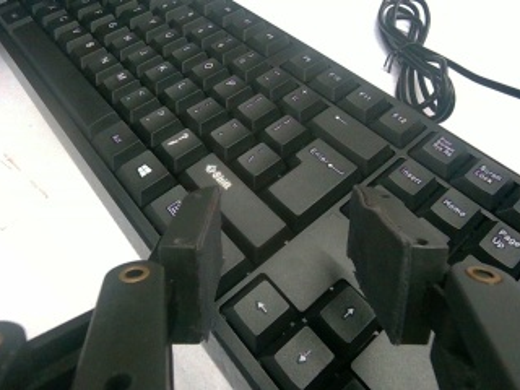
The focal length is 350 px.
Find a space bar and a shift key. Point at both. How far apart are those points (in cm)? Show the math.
Space bar: pixel (93, 116), depth ≈ 16.4 cm
Shift key: pixel (254, 226), depth ≈ 12.7 cm
Offset in the image plane ≈ 8.9 cm
Depth offset = 16.4 − 12.7 = 3.7 cm
Straight-line distance = √(offset in the image plane² + depth offset²) = √(8.9² + 3.7²) = 9.6 cm
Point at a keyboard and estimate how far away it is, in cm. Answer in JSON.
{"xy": [199, 101], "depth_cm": 16.8}
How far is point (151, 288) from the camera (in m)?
0.064
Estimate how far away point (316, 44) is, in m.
0.225
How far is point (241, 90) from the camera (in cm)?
16.7
